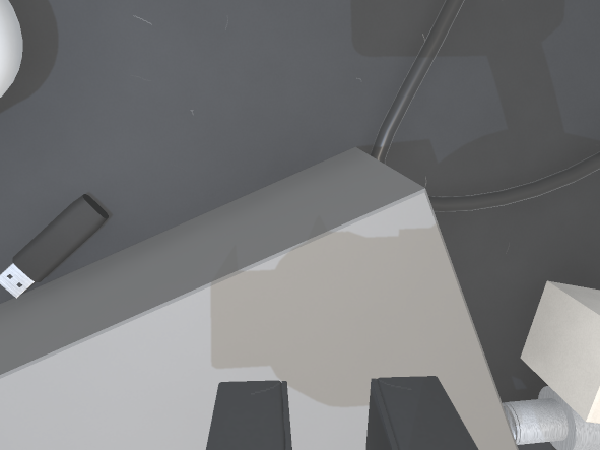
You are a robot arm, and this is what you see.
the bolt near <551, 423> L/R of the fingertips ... right
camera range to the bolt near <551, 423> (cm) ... 25
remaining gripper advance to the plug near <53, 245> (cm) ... 14
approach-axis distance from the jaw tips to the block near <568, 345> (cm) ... 13
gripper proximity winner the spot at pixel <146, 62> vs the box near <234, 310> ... box near <234, 310>
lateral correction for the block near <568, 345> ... right
